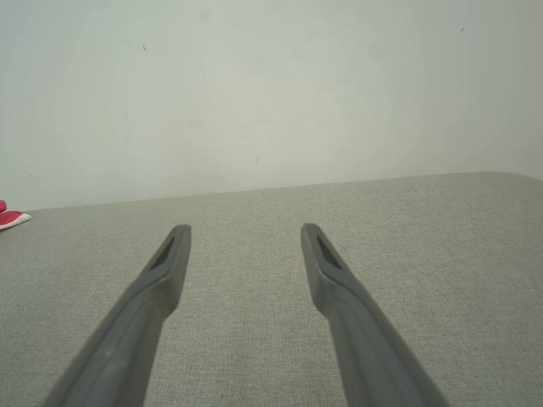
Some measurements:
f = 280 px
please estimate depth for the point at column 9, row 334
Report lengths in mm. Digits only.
231

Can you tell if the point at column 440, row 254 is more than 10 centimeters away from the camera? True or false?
True.

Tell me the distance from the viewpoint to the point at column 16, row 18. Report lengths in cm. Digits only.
47.5

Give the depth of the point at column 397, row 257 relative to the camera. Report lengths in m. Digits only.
0.270

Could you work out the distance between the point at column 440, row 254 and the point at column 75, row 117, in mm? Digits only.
683

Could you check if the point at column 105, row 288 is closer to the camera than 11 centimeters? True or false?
False.

